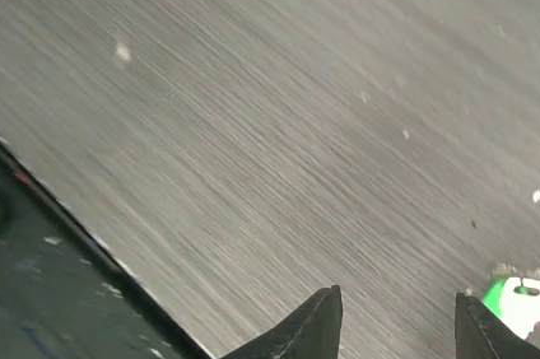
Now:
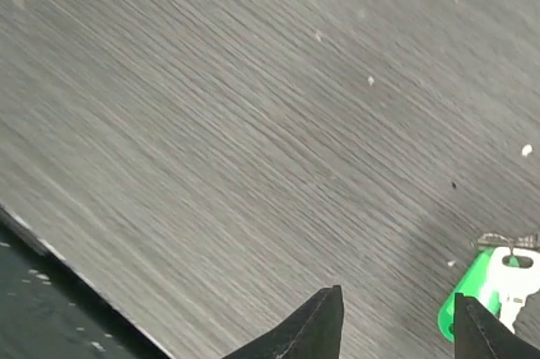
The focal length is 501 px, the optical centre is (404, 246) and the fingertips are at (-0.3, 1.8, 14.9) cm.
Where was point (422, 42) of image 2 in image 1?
[450, 105]
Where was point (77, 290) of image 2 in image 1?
[143, 304]
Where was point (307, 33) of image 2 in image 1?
[354, 95]
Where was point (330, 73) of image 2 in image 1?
[372, 127]
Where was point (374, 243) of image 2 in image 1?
[403, 272]
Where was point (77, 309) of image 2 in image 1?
[142, 320]
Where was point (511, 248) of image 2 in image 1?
[521, 279]
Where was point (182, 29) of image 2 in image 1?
[250, 88]
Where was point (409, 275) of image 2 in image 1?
[432, 300]
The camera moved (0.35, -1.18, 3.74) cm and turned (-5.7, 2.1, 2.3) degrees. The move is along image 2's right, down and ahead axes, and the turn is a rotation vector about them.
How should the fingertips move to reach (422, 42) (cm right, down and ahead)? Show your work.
In image 1: (450, 105)
Lens distortion: small
With the camera's turn undone = (450, 105) rotated by (5.7, -2.1, -2.3) degrees = (426, 48)
Shift in y = 48 − 42 = 6 px, too small to triangulate
Depth by eye ≈ 23.1 cm
Right of the camera = (x − centre x) × depth / focal length = (422 − 404) × 23.1 / 501 = 0.8 cm
Down from the camera = (y − centre y) × depth / focal length = (42 − 246) × 23.1 / 501 = -9.4 cm
Offset = (right, down, depth) − fingertips = (0.8, -9.4, 23.1) − (-0.3, 1.8, 14.9) = (1.1, -11.2, 8.2) cm
Between the fingers? no
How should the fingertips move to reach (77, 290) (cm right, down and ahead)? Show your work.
In image 1: (143, 304)
Lens distortion: small
With the camera's turn undone = (143, 304) rotated by (5.7, -2.1, -2.3) degrees = (123, 265)
Shift in x = 123 − 77 = 46 px
Pixels from centre = 123 − 404 = -281 px
Depth = (focal length × move right − pixels from centre × move ahead) / shift = (501 × 0.35 − (-281) × 3.74) / 46 = (175.35 − (-1050.94)) / 46 = 1226.29 / 46 = 26.7 cm
Right of the camera ≈ -17.7 cm
Down from the camera ≈ 2.4 cm
Offset = (right, down, depth) − fingertips = (-17.7, 2.4, 26.7) − (-0.3, 1.8, 14.9) = (-17.4, 0.6, 11.8) cm
Between the fingers? no
